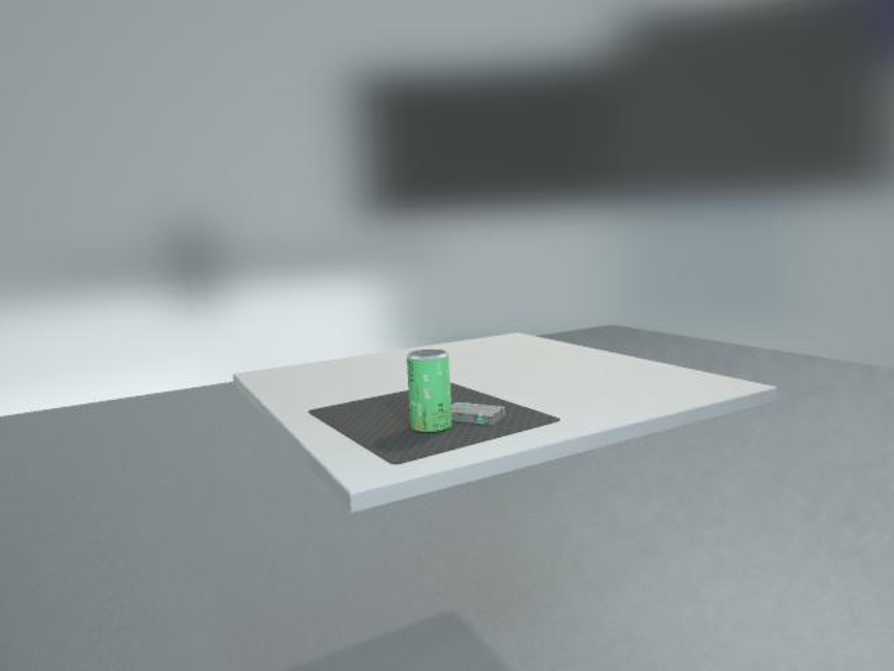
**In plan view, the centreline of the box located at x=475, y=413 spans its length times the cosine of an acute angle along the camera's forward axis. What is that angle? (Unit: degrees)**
62

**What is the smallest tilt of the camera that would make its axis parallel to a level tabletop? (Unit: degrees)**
10

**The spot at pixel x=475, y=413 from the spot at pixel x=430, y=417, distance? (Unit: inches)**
3

